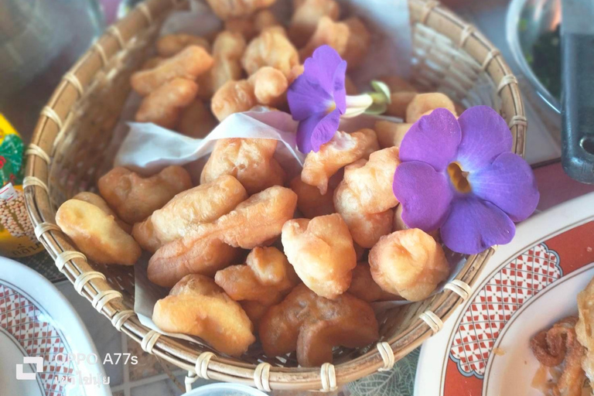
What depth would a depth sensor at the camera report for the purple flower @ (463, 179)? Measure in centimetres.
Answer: 35.1 cm.
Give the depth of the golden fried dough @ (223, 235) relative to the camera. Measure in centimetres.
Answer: 34.0 cm.
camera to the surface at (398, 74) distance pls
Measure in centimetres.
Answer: 46.0 cm.
